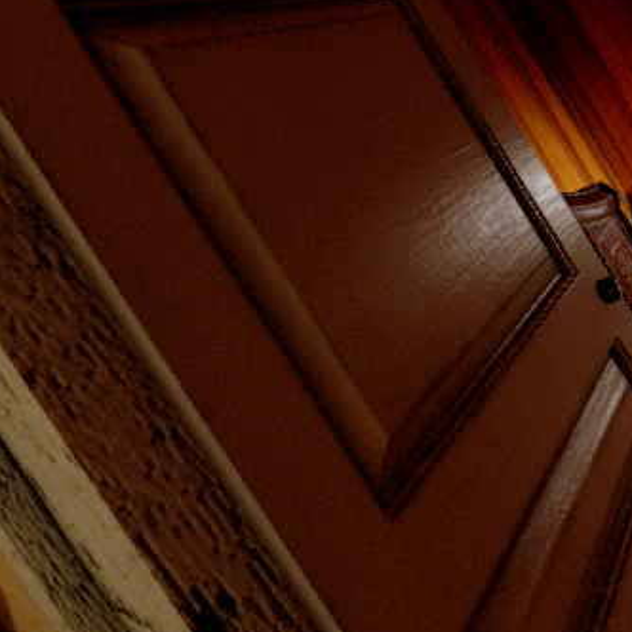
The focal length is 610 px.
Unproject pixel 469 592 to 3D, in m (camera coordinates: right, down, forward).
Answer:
(0.18, 0.33, 0.74)

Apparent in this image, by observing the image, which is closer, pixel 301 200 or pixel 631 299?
pixel 301 200

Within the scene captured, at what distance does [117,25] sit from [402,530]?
0.69 meters

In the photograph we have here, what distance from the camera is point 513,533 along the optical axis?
0.84 meters

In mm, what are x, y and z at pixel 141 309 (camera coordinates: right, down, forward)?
(-172, -5, 578)

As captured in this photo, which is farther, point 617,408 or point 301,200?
point 617,408

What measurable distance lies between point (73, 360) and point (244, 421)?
180 millimetres

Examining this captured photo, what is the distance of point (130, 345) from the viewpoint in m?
0.59

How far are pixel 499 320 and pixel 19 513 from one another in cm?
78

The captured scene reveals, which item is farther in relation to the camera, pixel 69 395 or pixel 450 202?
pixel 450 202

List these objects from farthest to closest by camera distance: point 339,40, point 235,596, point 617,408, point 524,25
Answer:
point 524,25 > point 617,408 > point 339,40 > point 235,596

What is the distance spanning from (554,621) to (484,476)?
8.2 inches

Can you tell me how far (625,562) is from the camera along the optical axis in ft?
3.33

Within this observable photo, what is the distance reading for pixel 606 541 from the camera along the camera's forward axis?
103cm

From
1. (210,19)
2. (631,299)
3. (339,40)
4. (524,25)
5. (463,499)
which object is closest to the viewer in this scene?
(463,499)

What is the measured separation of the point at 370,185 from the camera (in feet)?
3.06

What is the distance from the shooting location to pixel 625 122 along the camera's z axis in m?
4.05

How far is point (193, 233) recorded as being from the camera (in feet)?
2.17

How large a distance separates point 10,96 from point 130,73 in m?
0.17

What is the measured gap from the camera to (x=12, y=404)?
538mm

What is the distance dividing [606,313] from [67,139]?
1.13m

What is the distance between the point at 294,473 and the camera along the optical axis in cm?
63

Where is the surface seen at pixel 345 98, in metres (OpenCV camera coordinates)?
(0.04, -0.33, 0.98)
